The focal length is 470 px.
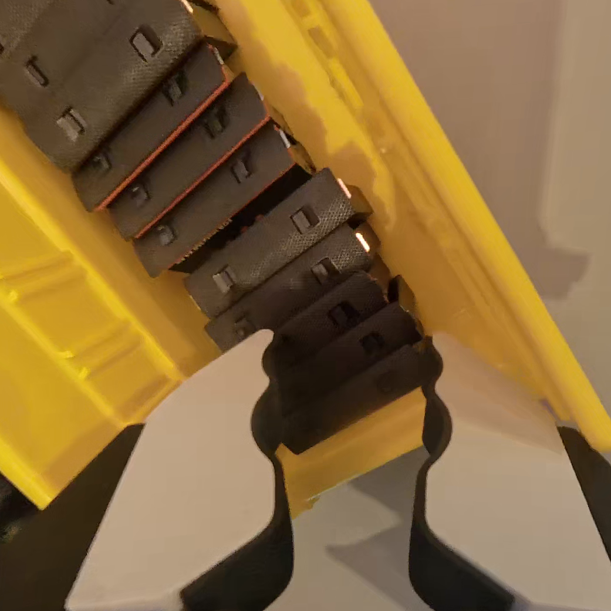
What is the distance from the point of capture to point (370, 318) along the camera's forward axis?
13.8cm

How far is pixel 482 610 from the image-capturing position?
2.27 inches

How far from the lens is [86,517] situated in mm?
73

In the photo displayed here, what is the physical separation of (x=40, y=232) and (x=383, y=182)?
0.10 metres

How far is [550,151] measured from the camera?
6.01 inches

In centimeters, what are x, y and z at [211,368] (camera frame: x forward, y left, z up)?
(11.0, 2.1, -1.5)

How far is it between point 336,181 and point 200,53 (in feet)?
0.15

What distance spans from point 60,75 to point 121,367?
7.7cm

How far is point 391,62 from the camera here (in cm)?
8.4

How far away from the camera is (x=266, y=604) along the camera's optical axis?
2.77 inches

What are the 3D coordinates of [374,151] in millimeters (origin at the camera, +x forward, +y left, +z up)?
(146, -22, 44)

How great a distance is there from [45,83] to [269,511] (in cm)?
13.0

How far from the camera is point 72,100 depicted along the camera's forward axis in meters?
0.14

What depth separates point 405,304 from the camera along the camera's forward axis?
142 millimetres

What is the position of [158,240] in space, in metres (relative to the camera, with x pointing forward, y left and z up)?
(0.150, 0.042, 0.018)

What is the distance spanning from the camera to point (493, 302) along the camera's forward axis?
0.277 ft
